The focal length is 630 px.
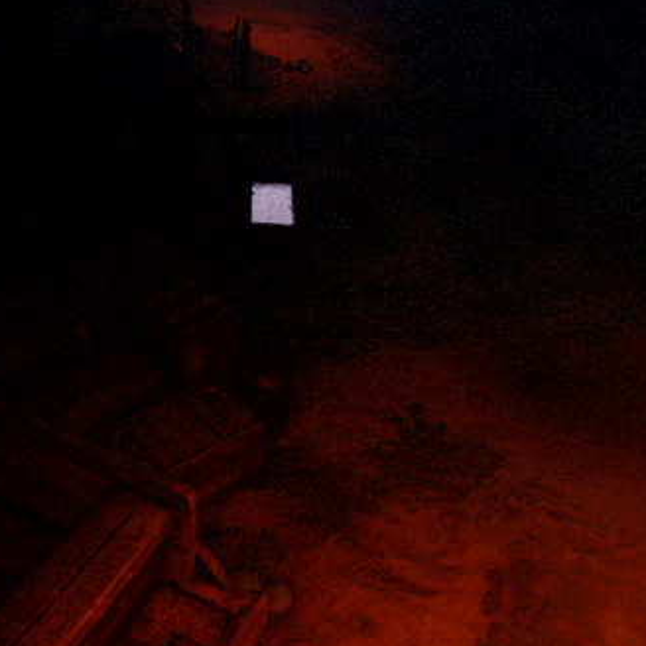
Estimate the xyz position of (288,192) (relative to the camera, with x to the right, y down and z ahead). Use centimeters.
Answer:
(-44, -174, 863)

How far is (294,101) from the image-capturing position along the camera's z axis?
39.5 ft

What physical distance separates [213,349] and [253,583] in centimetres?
189

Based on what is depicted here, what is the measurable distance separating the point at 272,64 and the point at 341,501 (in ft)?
36.1

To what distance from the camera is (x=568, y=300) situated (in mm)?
7474

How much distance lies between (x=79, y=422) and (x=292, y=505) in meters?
1.71

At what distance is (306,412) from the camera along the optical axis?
225 inches

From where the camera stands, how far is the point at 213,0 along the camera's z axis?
17.5 meters

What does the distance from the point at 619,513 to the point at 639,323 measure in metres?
2.94

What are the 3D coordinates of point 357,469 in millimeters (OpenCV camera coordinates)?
(300, 1253, 5257)

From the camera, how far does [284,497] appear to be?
4.99 meters

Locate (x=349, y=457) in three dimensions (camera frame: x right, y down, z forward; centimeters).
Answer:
(24, 117, 536)

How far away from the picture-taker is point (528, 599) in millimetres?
4361

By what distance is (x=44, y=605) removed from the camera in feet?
8.70

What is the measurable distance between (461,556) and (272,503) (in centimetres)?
151

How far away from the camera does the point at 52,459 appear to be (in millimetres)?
3363

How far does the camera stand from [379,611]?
4276 millimetres

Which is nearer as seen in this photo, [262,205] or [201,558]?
[201,558]

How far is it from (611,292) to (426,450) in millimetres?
3849
